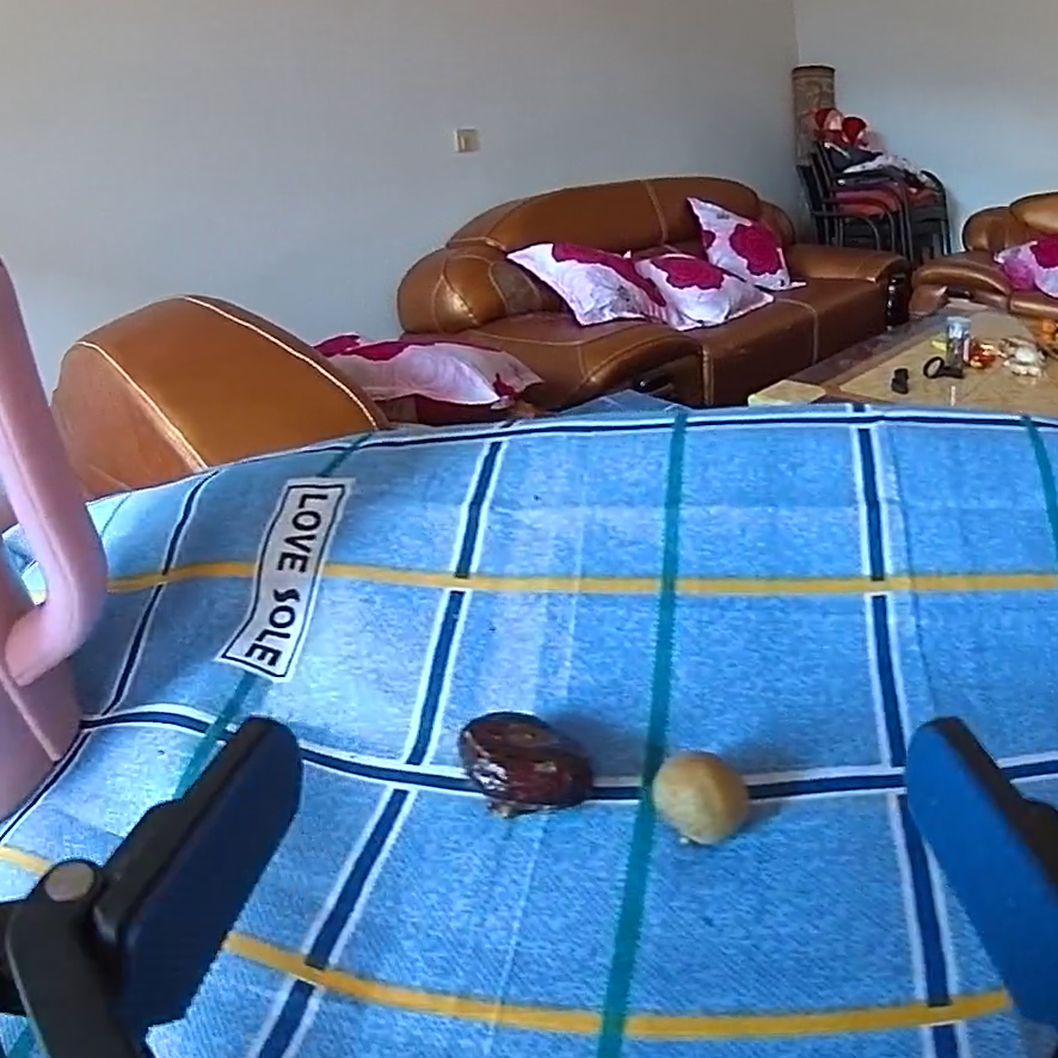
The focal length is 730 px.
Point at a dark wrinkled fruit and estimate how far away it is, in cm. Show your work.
Location: (517, 757)
Edge pixels: (463, 769), (585, 752)
Apparent span = sqrt((585 - 463)^2 + (769 - 752)^2) = 123 px
True span ≈ 3.5 cm
Depth = focal length * true span / apparent span = 730 * 3.5 / 123 = 20.8 cm
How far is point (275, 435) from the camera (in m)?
0.89
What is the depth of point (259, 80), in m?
1.78
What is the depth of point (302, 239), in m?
2.07
